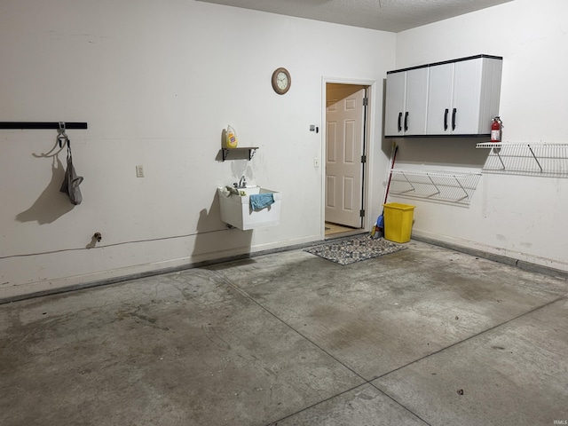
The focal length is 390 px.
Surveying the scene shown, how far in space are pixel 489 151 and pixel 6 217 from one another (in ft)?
16.2

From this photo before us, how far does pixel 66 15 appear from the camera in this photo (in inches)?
135

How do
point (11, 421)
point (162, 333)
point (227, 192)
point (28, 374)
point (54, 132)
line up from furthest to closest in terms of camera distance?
point (227, 192) > point (54, 132) > point (162, 333) > point (28, 374) > point (11, 421)

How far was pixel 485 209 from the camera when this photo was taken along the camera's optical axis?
458 cm

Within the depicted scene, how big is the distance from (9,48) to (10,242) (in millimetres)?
1659

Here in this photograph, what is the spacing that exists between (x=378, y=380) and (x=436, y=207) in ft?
11.0

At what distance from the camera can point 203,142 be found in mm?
4230

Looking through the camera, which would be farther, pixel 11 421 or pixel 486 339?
pixel 486 339

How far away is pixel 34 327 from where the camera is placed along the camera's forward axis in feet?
9.94

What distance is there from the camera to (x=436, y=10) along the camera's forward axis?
439cm

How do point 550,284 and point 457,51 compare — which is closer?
point 550,284

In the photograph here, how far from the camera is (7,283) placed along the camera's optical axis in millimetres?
3506

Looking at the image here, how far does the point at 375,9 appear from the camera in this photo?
4.34 meters

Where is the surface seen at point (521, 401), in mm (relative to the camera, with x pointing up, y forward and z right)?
(-1019, 2115, 1283)

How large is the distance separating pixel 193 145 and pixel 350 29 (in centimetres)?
257

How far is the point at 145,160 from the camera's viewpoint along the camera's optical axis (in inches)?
156

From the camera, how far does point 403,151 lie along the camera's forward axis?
5.54 meters

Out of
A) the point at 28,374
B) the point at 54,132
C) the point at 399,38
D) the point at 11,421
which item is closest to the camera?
the point at 11,421

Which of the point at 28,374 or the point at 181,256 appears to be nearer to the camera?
the point at 28,374

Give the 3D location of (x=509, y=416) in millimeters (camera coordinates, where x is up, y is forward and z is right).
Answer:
(-1042, 2004, 1156)

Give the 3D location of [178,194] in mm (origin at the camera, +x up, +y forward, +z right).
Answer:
(195, 4188, -1125)

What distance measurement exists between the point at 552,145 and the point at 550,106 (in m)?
0.38

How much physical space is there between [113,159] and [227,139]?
1.16 metres
